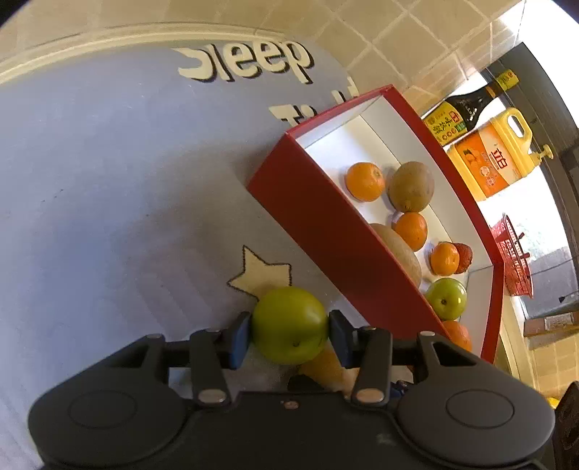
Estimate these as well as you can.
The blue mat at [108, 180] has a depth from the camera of 13.7 cm.
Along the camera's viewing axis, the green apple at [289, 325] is 13.4 cm out.
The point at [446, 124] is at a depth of 43.6 cm.
